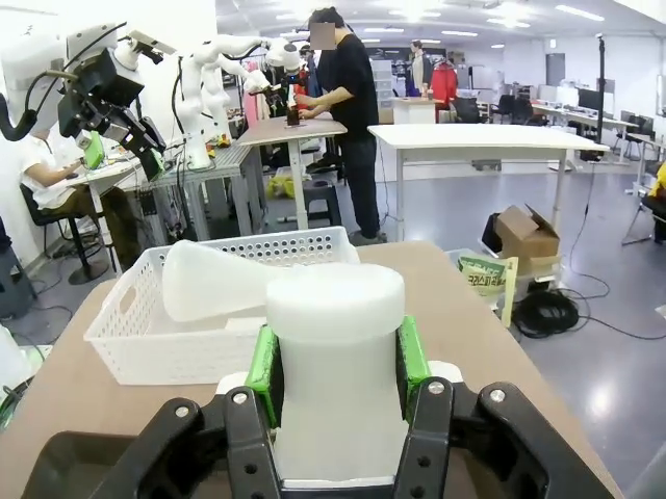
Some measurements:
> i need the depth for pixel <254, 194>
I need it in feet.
8.5 ft
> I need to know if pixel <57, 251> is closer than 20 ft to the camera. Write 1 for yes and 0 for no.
1
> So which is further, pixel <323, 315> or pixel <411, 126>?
pixel <411, 126>
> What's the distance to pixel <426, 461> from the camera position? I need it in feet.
0.3 ft
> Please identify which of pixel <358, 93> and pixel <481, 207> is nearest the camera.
pixel <358, 93>
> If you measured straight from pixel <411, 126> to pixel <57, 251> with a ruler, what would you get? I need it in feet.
11.3 ft
